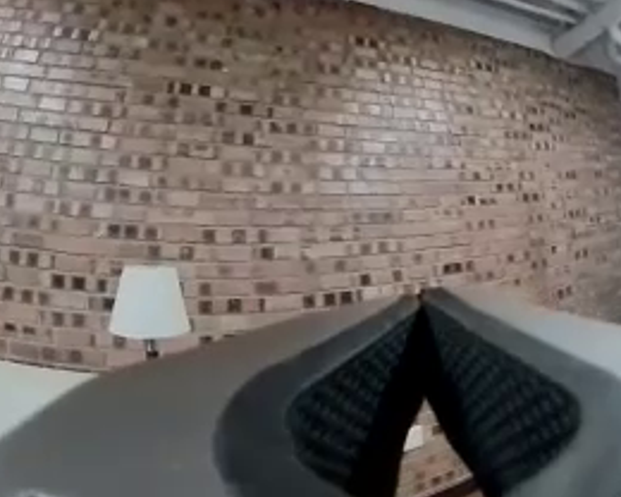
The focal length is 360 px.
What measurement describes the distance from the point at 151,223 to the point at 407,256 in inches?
37.30

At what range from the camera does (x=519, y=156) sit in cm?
161.8

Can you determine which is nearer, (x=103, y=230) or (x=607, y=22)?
(x=103, y=230)

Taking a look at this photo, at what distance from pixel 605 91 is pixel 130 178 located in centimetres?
294.8

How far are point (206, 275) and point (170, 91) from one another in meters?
0.669

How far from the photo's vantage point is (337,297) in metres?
1.381

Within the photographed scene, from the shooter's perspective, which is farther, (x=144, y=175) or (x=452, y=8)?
(x=452, y=8)

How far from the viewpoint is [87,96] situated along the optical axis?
46.47 inches

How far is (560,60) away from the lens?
1.766 meters

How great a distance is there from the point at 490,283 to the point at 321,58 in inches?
49.61

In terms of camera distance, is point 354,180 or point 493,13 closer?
point 354,180

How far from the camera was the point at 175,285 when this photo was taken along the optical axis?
1016mm

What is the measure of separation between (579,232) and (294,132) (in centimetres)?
164.1

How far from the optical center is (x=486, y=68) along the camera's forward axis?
1600 millimetres

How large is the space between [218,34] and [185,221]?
0.741 meters

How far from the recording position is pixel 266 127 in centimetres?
133.3

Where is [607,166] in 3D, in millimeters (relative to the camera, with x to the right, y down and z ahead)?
(1920, -411, 1811)

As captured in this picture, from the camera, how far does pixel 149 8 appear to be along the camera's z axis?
122.2 cm

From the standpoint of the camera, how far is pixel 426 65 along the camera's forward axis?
1.508 m

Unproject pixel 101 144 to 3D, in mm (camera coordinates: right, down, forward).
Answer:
(-742, -311, 1198)

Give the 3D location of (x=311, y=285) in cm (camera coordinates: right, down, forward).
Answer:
(0.3, 13.4, 136.1)
